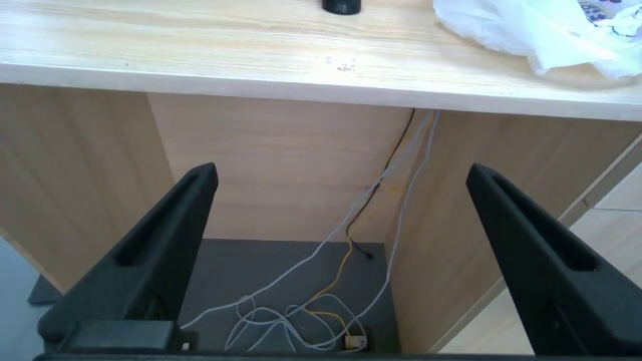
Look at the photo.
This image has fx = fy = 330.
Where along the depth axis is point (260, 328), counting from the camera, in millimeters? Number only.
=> 1059
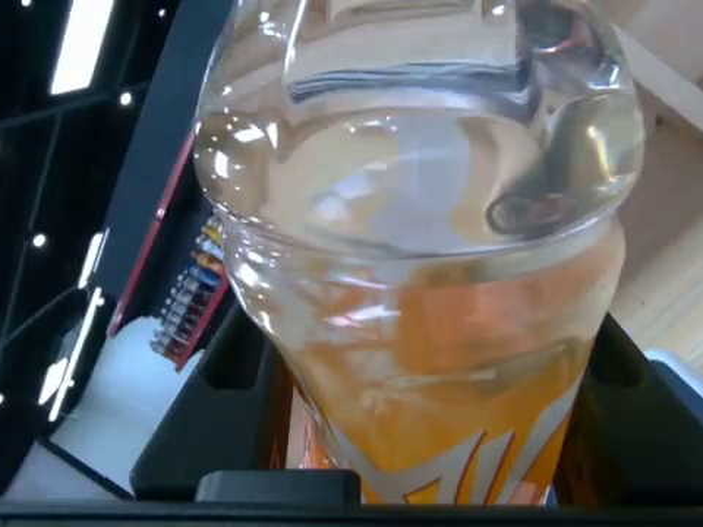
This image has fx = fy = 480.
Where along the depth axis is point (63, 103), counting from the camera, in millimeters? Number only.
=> 3054
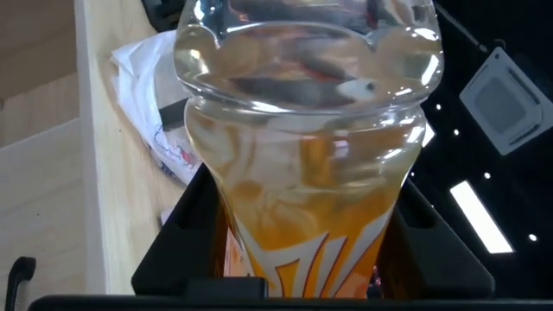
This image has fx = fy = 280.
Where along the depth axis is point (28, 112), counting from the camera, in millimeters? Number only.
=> 1051
